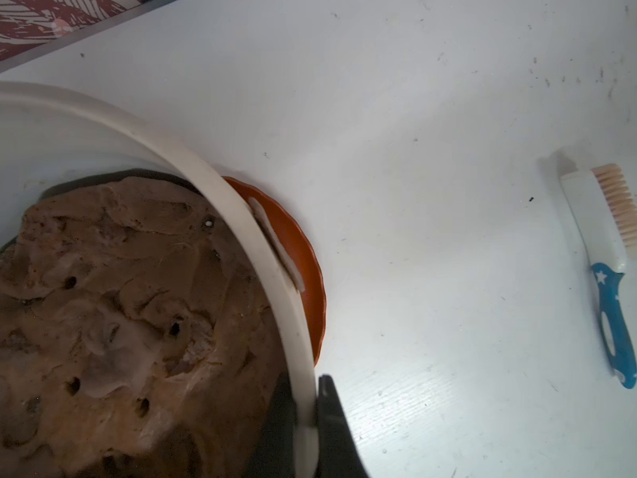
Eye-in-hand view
Input: Work out how far the surface at (367, 363) is from the camera's viewpoint. In metres, please.
Output: 0.255 meters.
Input: Give an estimate of the distance between the surface at (286, 330) and the surface at (296, 424). In metres, please.
Output: 0.025 meters.
Input: What's the z-distance of the surface at (286, 330) from the camera, in metres?
Output: 0.087 meters.
Input: Say whether the surface at (331, 369) sits closer to the lens than the surface at (190, 377) does.
Output: No.
Input: What depth does the camera see the surface at (591, 382) at, in metres?
Output: 0.272 meters.
